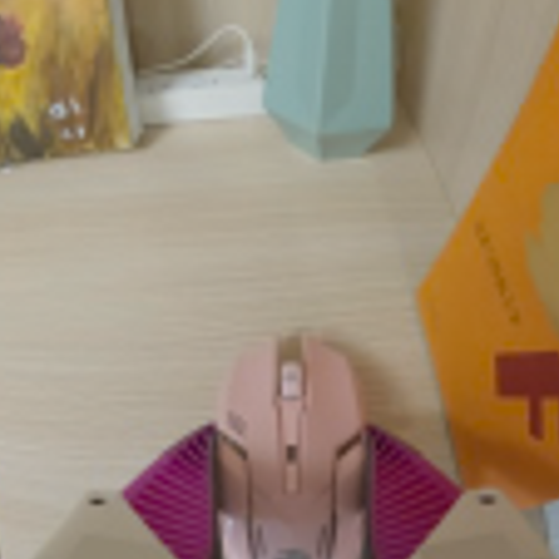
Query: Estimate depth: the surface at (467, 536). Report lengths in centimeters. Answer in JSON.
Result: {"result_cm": 8.1}
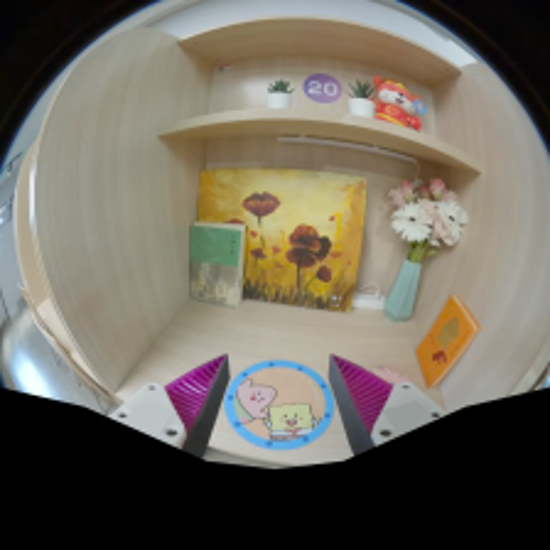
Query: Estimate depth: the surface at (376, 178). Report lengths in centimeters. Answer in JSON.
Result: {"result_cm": 53.5}
